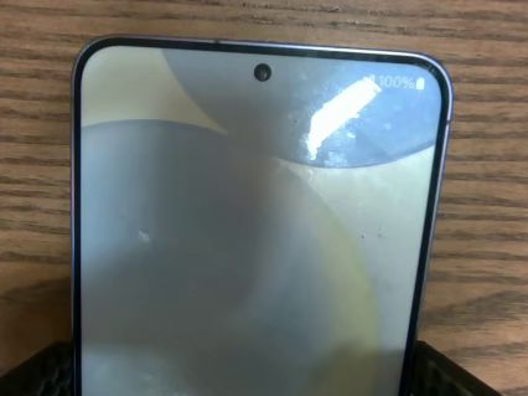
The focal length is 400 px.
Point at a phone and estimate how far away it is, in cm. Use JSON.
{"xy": [259, 148], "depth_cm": 7.9}
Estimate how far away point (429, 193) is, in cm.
8.1
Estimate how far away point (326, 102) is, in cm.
7.7
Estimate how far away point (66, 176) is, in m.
0.090
